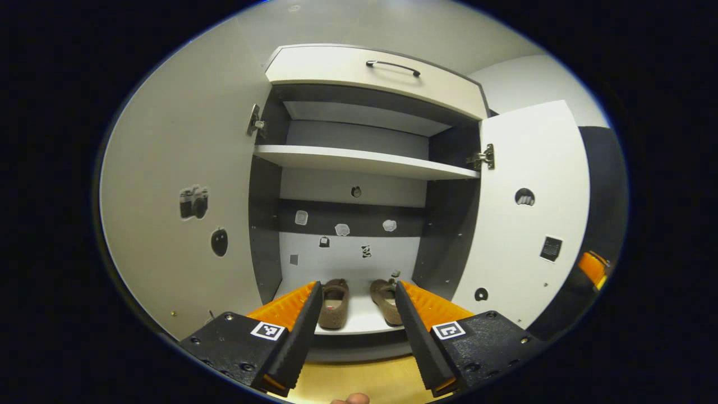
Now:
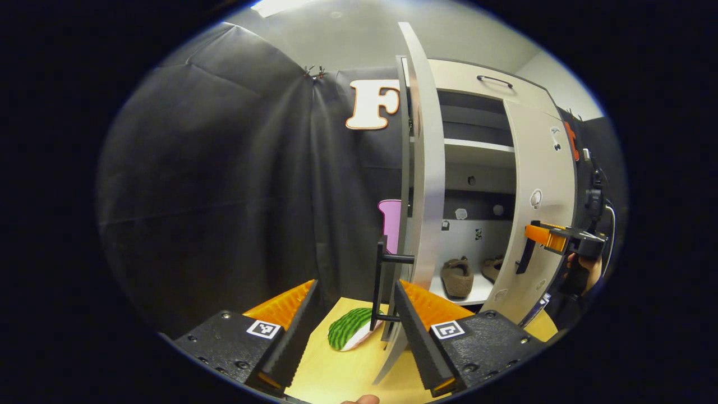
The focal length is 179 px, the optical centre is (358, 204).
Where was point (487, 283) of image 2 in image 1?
[375, 307]
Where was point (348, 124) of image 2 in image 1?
hidden
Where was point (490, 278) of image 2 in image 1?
[378, 302]
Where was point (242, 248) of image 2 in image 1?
out of view
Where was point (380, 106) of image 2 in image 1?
hidden
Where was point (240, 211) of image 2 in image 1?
out of view
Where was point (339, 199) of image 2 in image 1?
hidden
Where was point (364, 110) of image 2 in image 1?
hidden
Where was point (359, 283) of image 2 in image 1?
hidden
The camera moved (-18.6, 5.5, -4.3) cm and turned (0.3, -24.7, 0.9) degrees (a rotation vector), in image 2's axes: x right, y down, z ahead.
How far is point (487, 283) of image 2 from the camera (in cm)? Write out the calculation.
In image 1: (375, 307)
Lens distortion: too large to triangulate
Depth by eye ≈ 42.0 cm
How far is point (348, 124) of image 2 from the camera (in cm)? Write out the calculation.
In image 1: hidden, so can't triangulate
Depth by eye ≈ 69.3 cm
